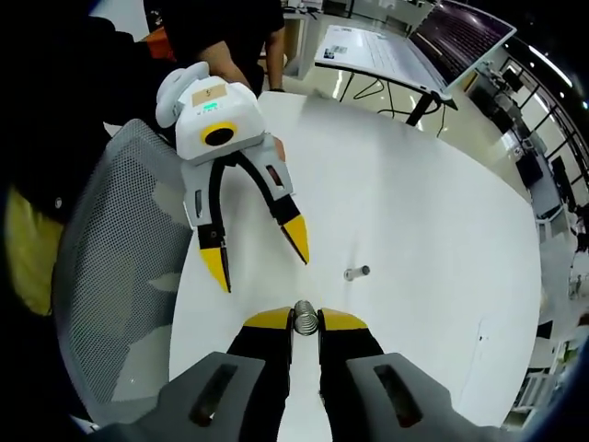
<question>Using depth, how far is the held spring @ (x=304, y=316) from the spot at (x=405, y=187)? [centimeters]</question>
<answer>31.1 cm</answer>
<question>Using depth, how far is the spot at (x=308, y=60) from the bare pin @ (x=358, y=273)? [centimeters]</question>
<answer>232.3 cm</answer>
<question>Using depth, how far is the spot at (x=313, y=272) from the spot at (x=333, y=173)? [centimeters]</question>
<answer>16.4 cm</answer>
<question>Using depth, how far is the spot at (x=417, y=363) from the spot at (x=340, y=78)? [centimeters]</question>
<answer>229.9 cm</answer>
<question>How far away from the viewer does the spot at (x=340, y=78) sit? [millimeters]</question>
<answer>1639 mm</answer>
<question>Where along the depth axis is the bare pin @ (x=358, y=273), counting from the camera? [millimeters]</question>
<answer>217 mm</answer>
